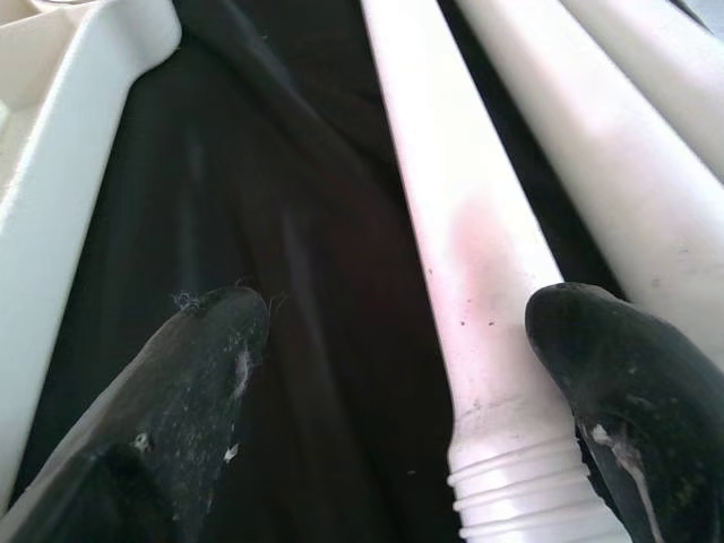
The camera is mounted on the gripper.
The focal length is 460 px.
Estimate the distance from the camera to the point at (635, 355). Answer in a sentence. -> The distance from the camera to the point at (635, 355) is 0.068 m.
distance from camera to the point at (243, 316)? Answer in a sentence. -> The distance from the camera to the point at (243, 316) is 0.086 m.
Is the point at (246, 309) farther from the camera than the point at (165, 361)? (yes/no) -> yes
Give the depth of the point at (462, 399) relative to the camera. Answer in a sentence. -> From where the picture was taken, the point at (462, 399) is about 0.103 m away.
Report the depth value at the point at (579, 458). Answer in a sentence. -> The picture puts the point at (579, 458) at a depth of 0.084 m.
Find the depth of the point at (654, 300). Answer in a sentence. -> Measured from the camera, the point at (654, 300) is 0.110 m away.
